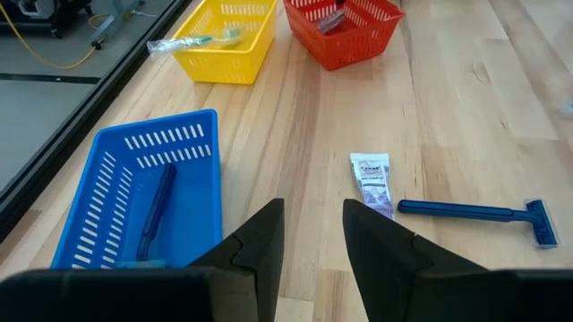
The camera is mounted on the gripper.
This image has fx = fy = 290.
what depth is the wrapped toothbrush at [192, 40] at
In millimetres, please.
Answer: 356 millimeters
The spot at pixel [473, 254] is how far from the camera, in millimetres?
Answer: 227 millimeters
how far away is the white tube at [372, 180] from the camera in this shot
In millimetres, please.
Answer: 259 millimeters
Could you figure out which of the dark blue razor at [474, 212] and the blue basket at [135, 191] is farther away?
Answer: The blue basket
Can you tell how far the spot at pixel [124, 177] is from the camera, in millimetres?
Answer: 279 millimeters
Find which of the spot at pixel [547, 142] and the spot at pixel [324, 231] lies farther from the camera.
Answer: The spot at pixel [547, 142]
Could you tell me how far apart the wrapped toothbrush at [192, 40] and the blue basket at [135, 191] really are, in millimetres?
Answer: 196 millimeters
